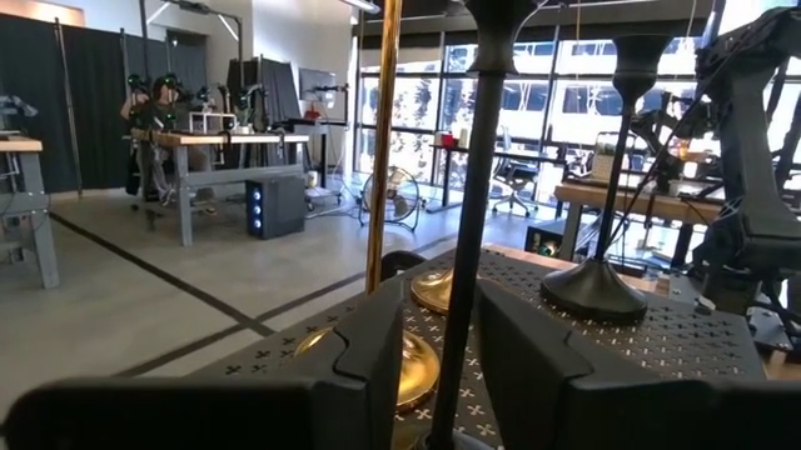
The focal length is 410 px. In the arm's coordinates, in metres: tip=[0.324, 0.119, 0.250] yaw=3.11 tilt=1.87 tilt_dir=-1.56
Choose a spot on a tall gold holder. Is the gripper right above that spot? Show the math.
Tall gold holder: at (421, 360)
Spot straight below the gripper: (424, 420)
Offset right in the picture ≈ 0.003 m
Offset up in the picture ≈ 0.082 m
Picture right, in the arm's axes = (cos(yaw), sin(yaw)) = (cos(3.11), sin(3.11)) = (-1.000, 0.032)
Picture up, in the arm's axes = (-sin(yaw), cos(yaw)) = (-0.032, -1.000)
Move = offset right × picture right + offset up × picture up = 0.003 × (-1.000, 0.032) + 0.082 × (-0.032, -1.000) = (-0.006, -0.082) m
Target = tip + move = (0.324, 0.119) + (-0.006, -0.082) = (0.318, 0.037) m
Length of the move = √((-0.006)² + (-0.082)²) = 0.082 m
Lined up (within 0.02 m)? 0.082 ≥ 0.02, so no
